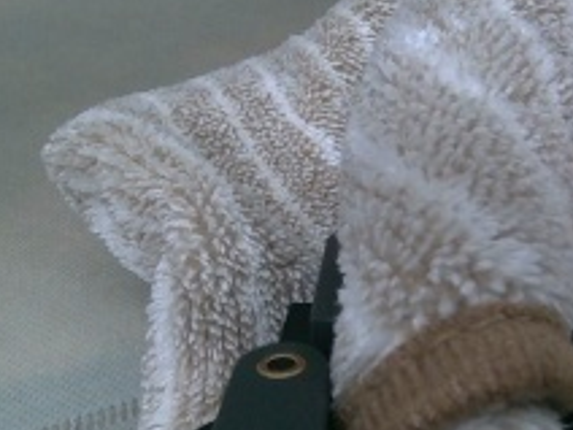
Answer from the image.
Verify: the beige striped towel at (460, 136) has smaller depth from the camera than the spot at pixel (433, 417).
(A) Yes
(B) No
B
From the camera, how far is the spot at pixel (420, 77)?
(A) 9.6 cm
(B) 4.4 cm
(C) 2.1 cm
A
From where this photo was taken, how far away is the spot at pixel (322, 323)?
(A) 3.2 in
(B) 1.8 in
A
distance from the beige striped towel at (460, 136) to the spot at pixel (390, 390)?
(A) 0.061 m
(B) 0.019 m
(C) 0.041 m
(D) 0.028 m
C
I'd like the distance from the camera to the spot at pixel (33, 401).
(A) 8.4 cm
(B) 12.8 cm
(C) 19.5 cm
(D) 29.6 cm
B
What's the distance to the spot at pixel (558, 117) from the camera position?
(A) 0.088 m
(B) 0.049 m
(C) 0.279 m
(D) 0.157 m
A
